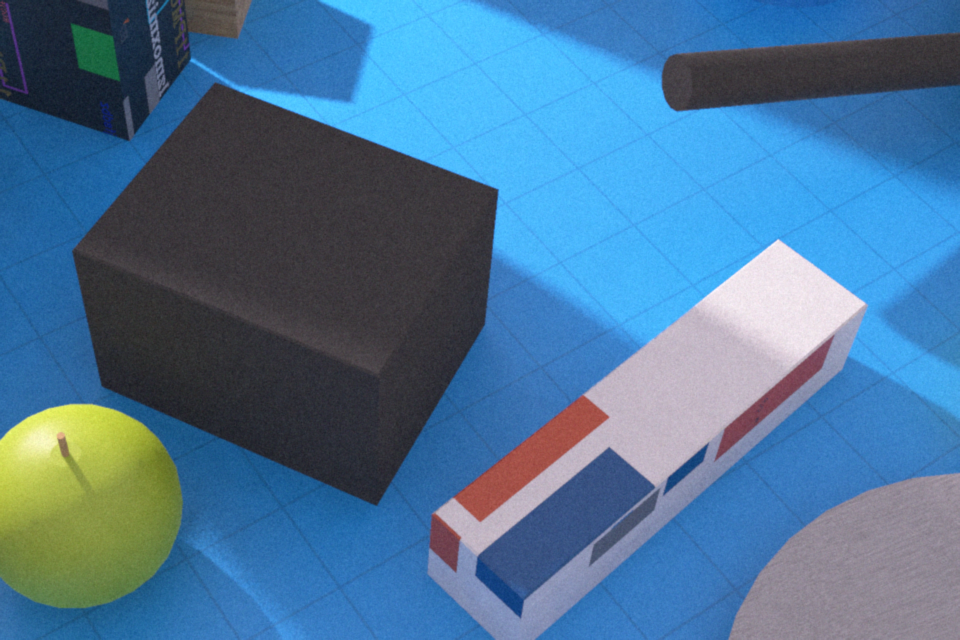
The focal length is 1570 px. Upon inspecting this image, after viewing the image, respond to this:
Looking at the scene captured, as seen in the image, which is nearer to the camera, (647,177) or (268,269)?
(268,269)

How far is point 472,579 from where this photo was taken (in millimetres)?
507

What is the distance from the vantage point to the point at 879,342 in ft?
1.998

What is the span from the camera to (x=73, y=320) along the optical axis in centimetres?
59.2

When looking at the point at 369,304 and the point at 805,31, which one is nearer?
the point at 369,304

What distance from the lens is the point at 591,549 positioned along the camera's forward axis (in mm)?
504

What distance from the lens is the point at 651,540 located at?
1.796ft

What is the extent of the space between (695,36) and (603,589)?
0.950 ft

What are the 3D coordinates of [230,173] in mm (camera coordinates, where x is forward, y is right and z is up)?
(538, -86, 50)

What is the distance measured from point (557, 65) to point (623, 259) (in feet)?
0.375

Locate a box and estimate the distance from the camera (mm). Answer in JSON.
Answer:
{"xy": [289, 288], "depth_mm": 508}

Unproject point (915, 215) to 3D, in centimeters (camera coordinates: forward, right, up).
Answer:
(65.2, 18.1, 4.3)

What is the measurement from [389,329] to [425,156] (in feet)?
0.563

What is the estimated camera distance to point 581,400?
0.533 meters

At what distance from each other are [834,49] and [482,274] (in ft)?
0.570

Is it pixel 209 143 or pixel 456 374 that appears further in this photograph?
pixel 456 374

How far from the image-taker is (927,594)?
0.533 m

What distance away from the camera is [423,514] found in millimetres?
548
